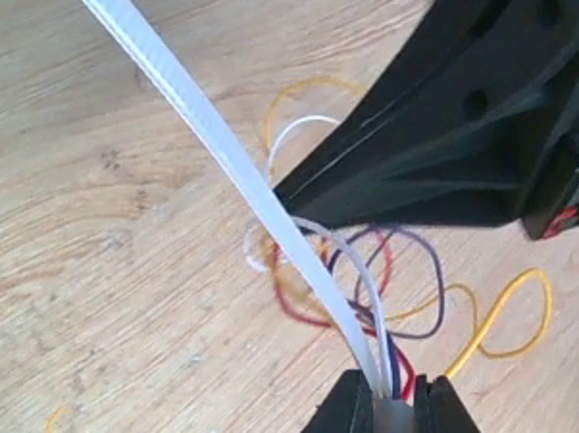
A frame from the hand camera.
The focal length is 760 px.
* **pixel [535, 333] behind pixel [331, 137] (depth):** 23.7 cm.
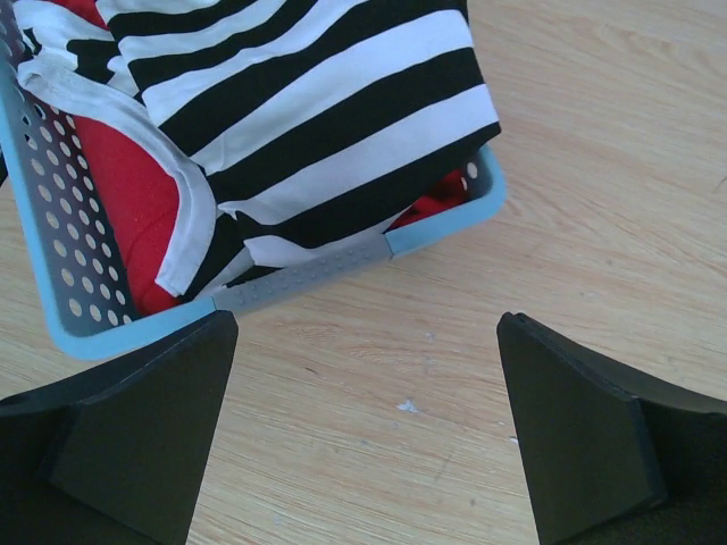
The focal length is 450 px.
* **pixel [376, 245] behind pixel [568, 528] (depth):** 10.0 cm.
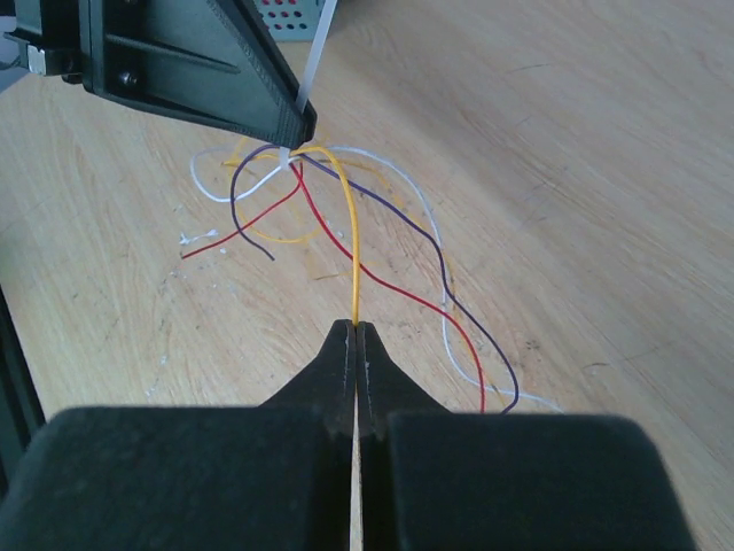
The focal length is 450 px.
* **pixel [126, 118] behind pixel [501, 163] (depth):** 12.9 cm.
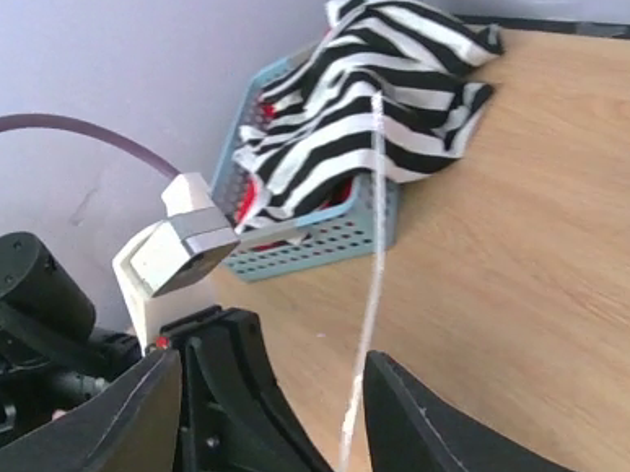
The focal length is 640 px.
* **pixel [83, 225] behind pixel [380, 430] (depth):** 68.2 cm.
